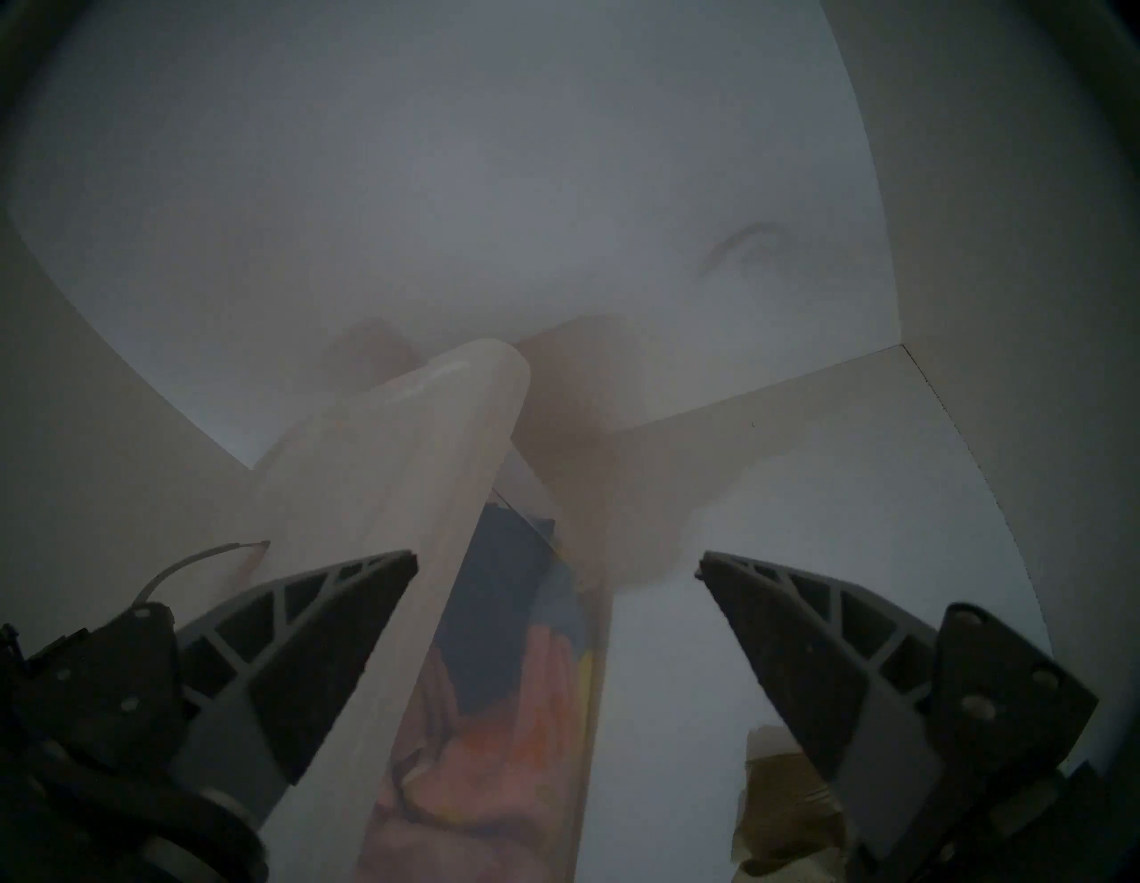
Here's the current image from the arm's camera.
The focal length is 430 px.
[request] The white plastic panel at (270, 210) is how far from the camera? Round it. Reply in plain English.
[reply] It's roughly 38 cm from the lens.
